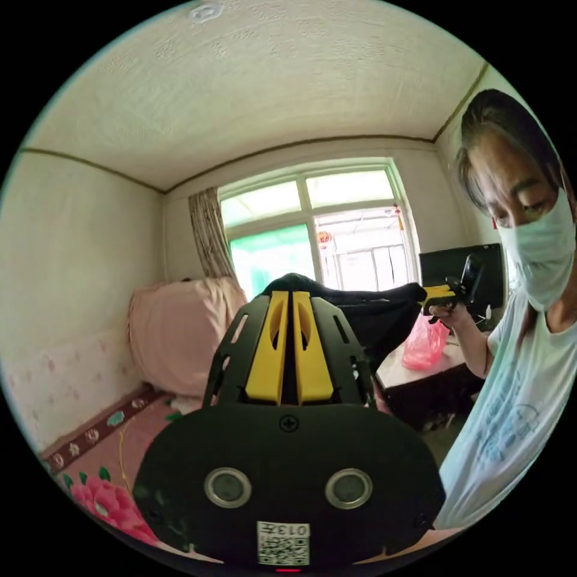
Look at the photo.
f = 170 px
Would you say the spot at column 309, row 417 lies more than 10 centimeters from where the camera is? No.
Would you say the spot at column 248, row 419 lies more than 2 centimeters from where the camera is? Yes.
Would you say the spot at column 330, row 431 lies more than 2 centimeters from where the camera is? Yes.
